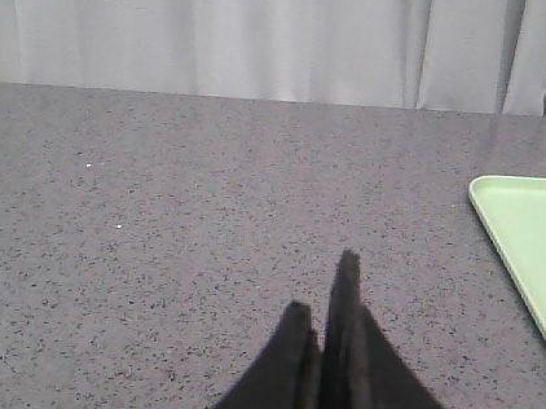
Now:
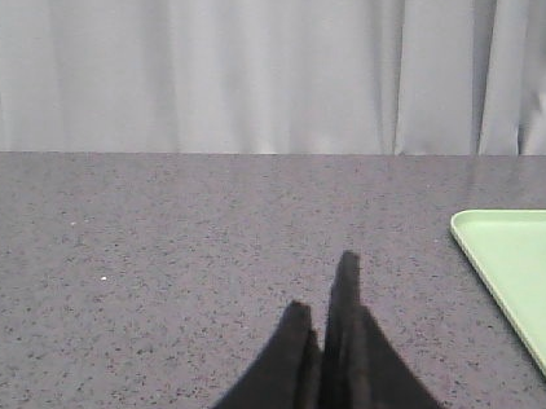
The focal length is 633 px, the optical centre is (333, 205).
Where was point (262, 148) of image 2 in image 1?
[281, 94]
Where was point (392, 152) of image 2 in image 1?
[414, 105]
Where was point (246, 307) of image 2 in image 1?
[259, 265]
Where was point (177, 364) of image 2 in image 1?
[189, 321]
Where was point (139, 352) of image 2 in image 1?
[152, 306]
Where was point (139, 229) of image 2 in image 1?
[154, 176]
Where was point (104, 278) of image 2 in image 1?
[118, 226]
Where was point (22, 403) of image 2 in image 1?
[37, 352]
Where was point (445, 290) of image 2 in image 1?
[459, 259]
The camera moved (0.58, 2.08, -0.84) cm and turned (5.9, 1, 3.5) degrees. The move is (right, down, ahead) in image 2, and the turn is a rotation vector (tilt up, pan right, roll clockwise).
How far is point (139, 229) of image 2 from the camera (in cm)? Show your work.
In image 1: (154, 176)
Lens distortion: small
Corrected for the turn = (154, 176) rotated by (-5.9, -1, -3.5) degrees = (142, 253)
Parallax in y = 253 − 229 = 24 px
Pixels from centre = 253 − 205 = 48 px
Depth = (focal length × move down − pixels from centre × move ahead) / parallax = (633 × 2.08 − 48 × (-0.84)) / 24 = (1316.64 − (-40.32)) / 24 = 1356.96 / 24 = 56.5 cm
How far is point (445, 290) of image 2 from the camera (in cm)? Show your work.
In image 1: (459, 259)
Lens distortion: small
Corrected for the turn = (459, 259) rotated by (-5.9, -1, -3.5) degrees = (454, 318)
Parallax in y = 318 − 290 = 28 px
Pixels from centre = 318 − 205 = 113 px
Depth = (focal length × move down − pixels from centre × move ahead) / parallax = (633 × 2.08 − 113 × (-0.84)) / 28 = (1316.64 − (-94.92)) / 28 = 1411.56 / 28 = 50.4 cm
